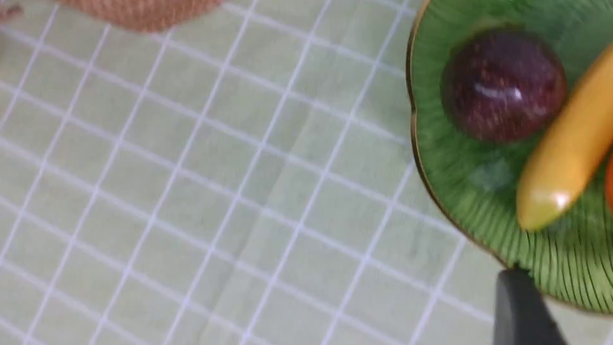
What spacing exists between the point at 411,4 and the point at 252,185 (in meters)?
0.153

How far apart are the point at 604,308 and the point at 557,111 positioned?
0.330 ft

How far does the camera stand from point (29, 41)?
448 millimetres

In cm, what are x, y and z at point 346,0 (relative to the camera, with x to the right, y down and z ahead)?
(2.6, -11.0, 37.1)

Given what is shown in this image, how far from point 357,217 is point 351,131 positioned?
54 millimetres

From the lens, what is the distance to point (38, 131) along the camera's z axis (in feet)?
1.436

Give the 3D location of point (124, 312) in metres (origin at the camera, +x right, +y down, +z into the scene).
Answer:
(-0.122, 0.095, 0.403)

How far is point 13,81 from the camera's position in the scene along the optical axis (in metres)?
0.449

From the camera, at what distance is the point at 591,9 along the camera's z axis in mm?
321

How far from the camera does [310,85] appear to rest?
14.74 inches

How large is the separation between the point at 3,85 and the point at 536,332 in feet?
1.493

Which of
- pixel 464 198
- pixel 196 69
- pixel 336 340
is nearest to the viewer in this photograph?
pixel 464 198

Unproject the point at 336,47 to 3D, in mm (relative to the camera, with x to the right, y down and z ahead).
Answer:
(19, -80, 371)

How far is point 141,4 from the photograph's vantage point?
1.176 feet

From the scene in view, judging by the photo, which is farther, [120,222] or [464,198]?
[120,222]

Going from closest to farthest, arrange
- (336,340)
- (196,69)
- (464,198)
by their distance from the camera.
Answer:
1. (464,198)
2. (336,340)
3. (196,69)

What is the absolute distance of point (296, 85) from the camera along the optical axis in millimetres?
377

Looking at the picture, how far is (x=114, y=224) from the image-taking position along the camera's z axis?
411mm

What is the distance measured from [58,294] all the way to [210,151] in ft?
0.489

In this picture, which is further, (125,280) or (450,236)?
(125,280)

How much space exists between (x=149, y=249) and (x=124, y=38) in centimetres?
14.9

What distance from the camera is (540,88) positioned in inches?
10.62

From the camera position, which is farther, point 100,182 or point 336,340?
point 100,182
